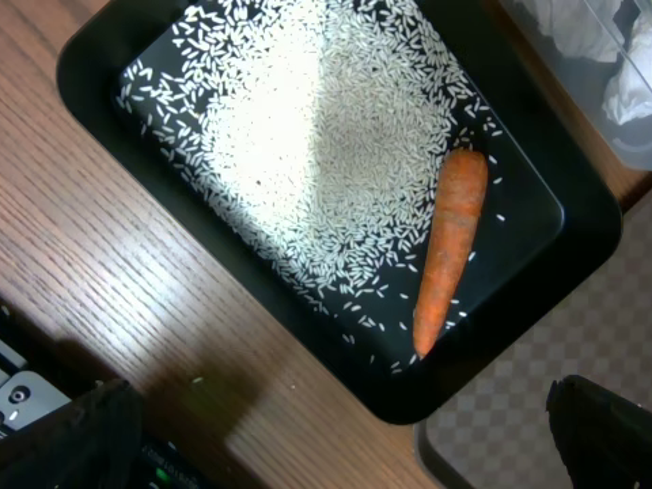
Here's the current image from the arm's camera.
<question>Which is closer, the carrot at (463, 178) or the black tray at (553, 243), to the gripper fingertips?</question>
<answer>Among the carrot at (463, 178) and the black tray at (553, 243), the end effector's fingertips are closer to the carrot.</answer>
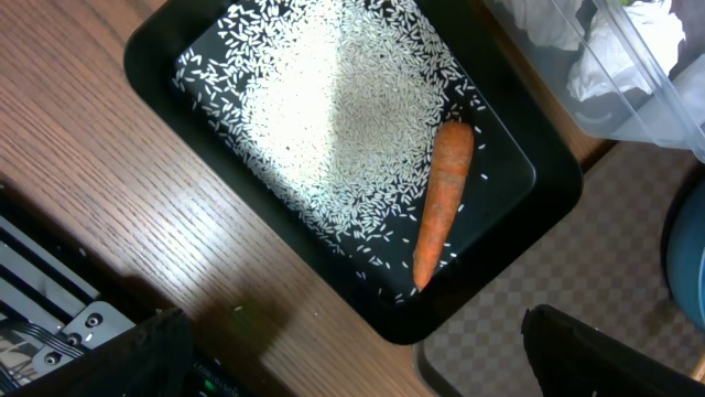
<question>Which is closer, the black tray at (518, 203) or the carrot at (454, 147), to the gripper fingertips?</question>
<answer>Among the black tray at (518, 203) and the carrot at (454, 147), the end effector's fingertips are closer to the carrot.</answer>
